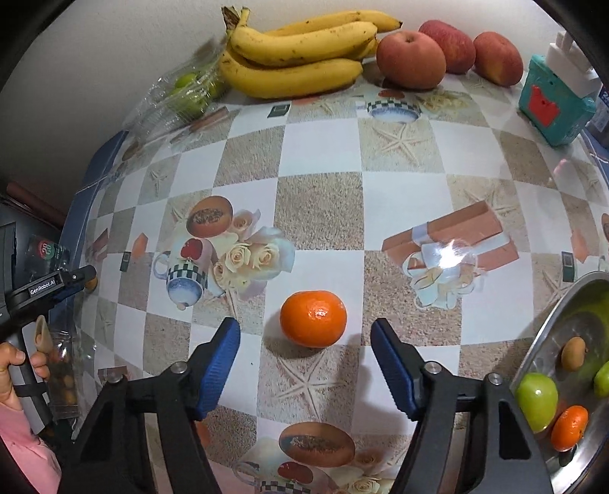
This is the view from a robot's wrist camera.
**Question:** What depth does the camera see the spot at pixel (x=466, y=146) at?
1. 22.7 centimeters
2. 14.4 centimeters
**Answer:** 2. 14.4 centimeters

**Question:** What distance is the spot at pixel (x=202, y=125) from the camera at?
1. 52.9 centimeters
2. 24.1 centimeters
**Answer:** 2. 24.1 centimeters

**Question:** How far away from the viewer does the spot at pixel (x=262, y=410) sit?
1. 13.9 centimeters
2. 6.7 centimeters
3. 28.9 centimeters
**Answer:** 1. 13.9 centimeters

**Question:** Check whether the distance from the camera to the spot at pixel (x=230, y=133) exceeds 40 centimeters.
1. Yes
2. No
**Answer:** 2. No

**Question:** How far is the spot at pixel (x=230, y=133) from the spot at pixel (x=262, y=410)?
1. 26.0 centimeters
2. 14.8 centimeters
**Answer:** 1. 26.0 centimeters

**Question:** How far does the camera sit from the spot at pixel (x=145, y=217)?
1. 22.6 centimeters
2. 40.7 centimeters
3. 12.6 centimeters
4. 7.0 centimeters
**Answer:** 1. 22.6 centimeters

